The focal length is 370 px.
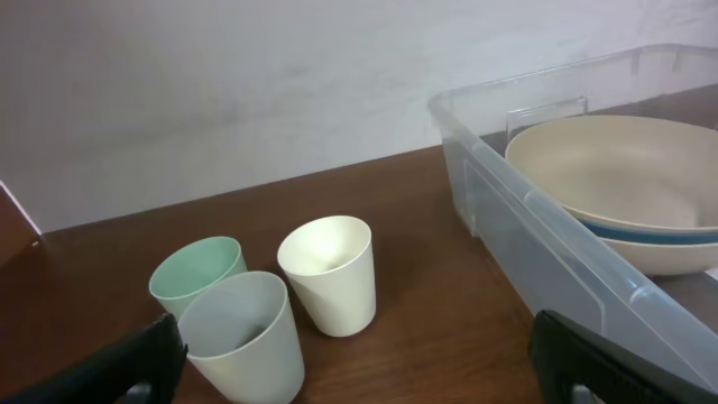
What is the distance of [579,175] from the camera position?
39.2cm

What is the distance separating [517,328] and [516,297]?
0.109 feet

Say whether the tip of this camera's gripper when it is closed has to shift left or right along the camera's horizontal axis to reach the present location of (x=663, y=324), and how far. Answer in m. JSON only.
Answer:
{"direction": "right", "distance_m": 0.111}

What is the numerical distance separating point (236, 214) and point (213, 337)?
1.018ft

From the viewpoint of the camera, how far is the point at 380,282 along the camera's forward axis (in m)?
0.365

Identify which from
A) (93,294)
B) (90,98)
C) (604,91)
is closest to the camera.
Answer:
(604,91)

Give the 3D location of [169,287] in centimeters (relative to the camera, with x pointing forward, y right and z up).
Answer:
(30.9, -16.3, -7.3)

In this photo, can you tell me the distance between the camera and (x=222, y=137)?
590 millimetres

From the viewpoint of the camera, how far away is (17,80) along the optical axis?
0.524 meters

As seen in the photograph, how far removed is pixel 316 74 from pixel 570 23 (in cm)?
40.2

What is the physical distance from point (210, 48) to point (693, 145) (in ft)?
1.950

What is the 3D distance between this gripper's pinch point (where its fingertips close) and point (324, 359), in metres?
0.226

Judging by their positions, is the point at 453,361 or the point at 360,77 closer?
the point at 453,361

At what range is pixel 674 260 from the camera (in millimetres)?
257

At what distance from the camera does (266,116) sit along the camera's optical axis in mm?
582

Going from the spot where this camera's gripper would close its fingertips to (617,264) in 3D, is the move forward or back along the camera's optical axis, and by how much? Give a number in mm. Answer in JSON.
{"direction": "forward", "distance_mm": 57}

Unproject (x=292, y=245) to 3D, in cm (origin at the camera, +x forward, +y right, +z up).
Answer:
(30.7, -5.7, -3.6)

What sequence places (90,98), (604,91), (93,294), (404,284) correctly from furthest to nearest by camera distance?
(90,98) → (93,294) → (604,91) → (404,284)

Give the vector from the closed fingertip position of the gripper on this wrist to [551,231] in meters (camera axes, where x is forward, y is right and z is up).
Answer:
(0.095, 0.101, 0.019)

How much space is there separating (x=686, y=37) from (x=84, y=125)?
97.0cm

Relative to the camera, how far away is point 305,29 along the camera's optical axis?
1.739ft

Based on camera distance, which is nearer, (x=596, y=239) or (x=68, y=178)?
(x=596, y=239)

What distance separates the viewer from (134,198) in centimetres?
62.4

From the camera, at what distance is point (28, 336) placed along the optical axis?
0.400 meters

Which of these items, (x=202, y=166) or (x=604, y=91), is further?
(x=202, y=166)

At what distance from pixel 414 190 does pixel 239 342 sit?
0.309 m

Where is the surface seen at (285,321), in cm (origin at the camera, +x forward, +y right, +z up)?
(23.9, -4.9, -7.8)
